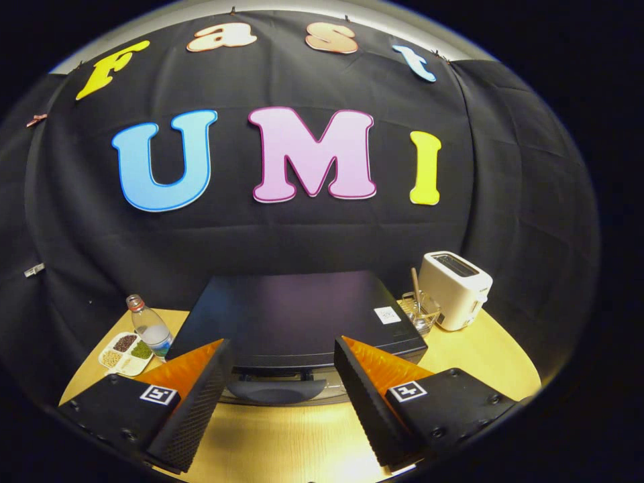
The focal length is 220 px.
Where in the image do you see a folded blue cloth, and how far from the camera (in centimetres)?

Can't see any folded blue cloth

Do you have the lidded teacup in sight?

No

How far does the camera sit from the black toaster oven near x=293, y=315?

About 28.5 cm

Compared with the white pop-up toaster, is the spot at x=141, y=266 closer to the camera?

No

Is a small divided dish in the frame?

Yes

